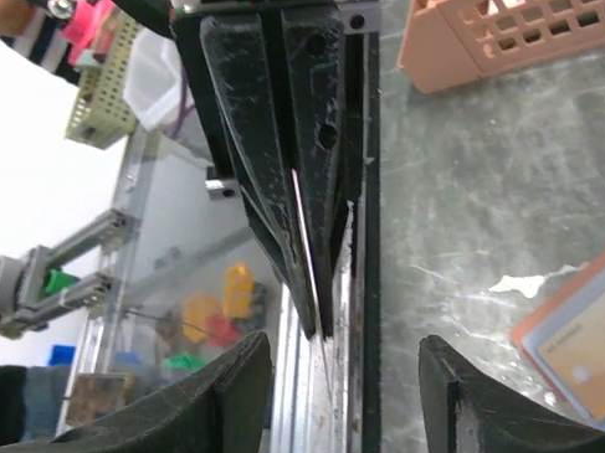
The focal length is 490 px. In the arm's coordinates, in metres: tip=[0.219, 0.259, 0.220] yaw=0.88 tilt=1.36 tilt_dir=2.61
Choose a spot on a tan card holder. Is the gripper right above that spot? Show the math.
Tan card holder: at (532, 322)
Spot straight below the gripper: (565, 420)
Offset right in the picture ~ -0.008 m
Offset up in the picture ~ 0.063 m
Picture right, in the arm's axes = (cos(yaw), sin(yaw)) = (cos(0.88), sin(0.88)) = (0.637, 0.771)
Picture up, in the arm's axes = (-sin(yaw), cos(yaw)) = (-0.771, 0.637)
Move = offset right * picture right + offset up * picture up = -0.008 * (0.637, 0.771) + 0.063 * (-0.771, 0.637) = (-0.054, 0.034) m
Target = tip + move = (0.219, 0.259) + (-0.054, 0.034) = (0.165, 0.293) m
Length of the move = sqrt((-0.054)**2 + 0.034**2) = 0.064 m
Lined up (within 0.02 m)? 0.064 >= 0.02, so no
